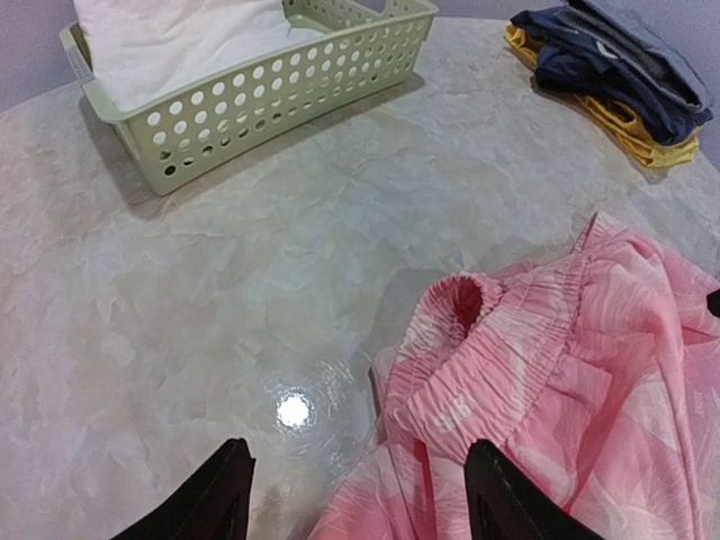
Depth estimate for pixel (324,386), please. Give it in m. 0.198 m
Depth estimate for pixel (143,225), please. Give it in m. 0.233 m
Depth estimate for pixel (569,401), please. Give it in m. 0.135 m
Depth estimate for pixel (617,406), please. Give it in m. 0.118 m
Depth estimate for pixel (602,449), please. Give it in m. 0.110 m
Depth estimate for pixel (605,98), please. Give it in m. 0.359 m
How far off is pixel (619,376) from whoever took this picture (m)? 0.124 m
